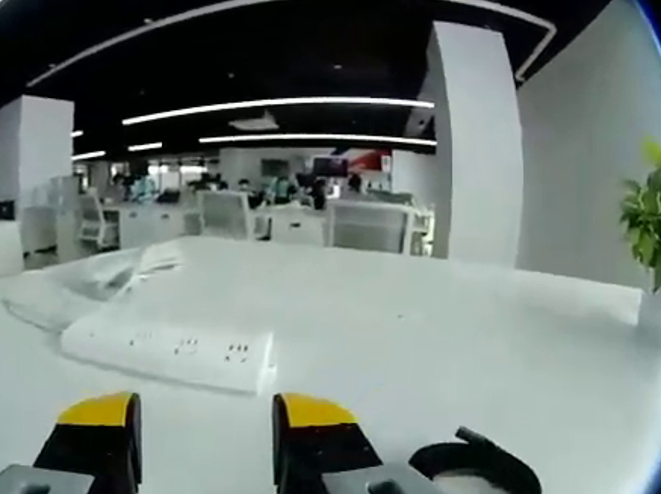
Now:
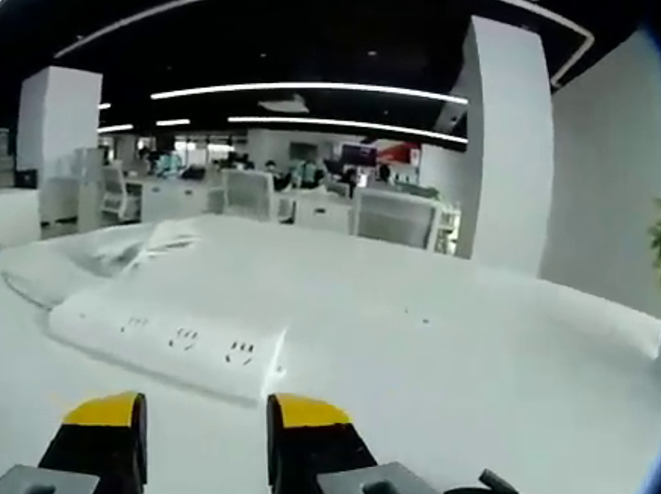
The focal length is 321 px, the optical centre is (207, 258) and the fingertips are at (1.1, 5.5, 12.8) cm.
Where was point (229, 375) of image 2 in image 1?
[228, 373]
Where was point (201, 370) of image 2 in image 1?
[204, 371]
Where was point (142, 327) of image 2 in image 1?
[148, 340]
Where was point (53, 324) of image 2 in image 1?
[65, 344]
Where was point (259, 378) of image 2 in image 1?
[255, 374]
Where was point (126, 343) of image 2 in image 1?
[135, 356]
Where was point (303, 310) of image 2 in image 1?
[287, 316]
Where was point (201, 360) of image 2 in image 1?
[203, 362]
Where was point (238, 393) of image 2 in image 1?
[237, 387]
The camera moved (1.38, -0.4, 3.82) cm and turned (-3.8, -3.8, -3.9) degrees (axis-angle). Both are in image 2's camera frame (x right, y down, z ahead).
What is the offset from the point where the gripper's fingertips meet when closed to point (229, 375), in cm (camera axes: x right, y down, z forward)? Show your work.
Same point in image 1: (228, 373)
Lens distortion: small
With the camera's turn undone = (228, 373) rotated by (3.8, 3.8, 3.9) degrees = (242, 352)
Parallax in y = 352 - 375 = -23 px
Pixels from centre = 352 - 258 = 94 px
Depth = (focal length · move down - pixels from centre · move ahead) / parallax = (321 · (-0.4) - 94 · 3.82) / (-23) = (-128.4 - 359.08) / (-23) = -487.48 / (-23) = 21.2 cm
Right of the camera ≈ 1.5 cm
Down from the camera ≈ 8.1 cm
From the fingertips = (right, down, depth) - fingertips = (1.5, 8.1, 21.2) - (1.1, 5.5, 12.8) = (0.4, 2.6, 8.4) cm
Between the fingers? no
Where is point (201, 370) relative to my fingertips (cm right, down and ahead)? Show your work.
Same point in image 1: (204, 371)
Lens distortion: small
With the camera's turn undone = (204, 371) rotated by (3.8, 3.8, 3.9) degrees = (218, 348)
Parallax in y = 348 - 370 = -22 px
Pixels from centre = 348 - 258 = 90 px
Depth = (focal length · move down - pixels from centre · move ahead) / parallax = (321 · (-0.4) - 90 · 3.82) / (-22) = (-128.4 - 343.8) / (-22) = -472.2 / (-22) = 21.5 cm
Right of the camera ≈ -0.4 cm
Down from the camera ≈ 7.9 cm
From the fingertips = (right, down, depth) - fingertips = (-0.4, 7.9, 21.5) - (1.1, 5.5, 12.8) = (-1.5, 2.4, 8.7) cm
Between the fingers? no
